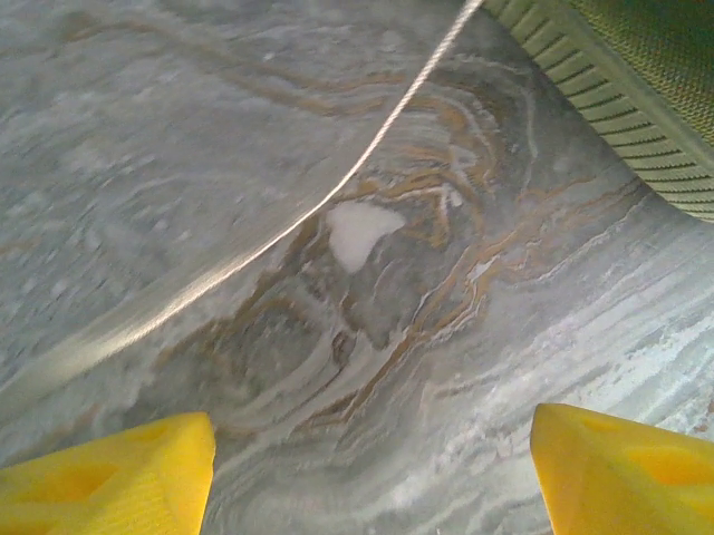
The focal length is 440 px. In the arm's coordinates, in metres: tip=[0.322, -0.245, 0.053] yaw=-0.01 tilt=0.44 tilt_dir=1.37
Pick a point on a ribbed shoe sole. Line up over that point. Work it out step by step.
Ribbed shoe sole: pixel (625, 100)
Spot straight below the gripper: (358, 387)
Error right in the image ~ 0.060 m
Error up in the image ~ 0.074 m
Image right, in the arm's axes = (cos(yaw), sin(yaw)) = (cos(-0.01), sin(-0.01)) = (1.000, -0.010)
Image up, in the arm's axes = (-sin(yaw), cos(yaw)) = (0.010, 1.000)
Move = error right * image right + error up * image up = 0.060 * (1.000, -0.010) + 0.074 * (0.010, 1.000) = (0.061, 0.073) m
Target = tip + move = (0.322, -0.245) + (0.061, 0.073) = (0.383, -0.172) m
Distance to move = sqrt(0.061**2 + 0.073**2) = 0.095 m
Lined up before the move (within 0.02 m)? 0.095 >= 0.02, so no
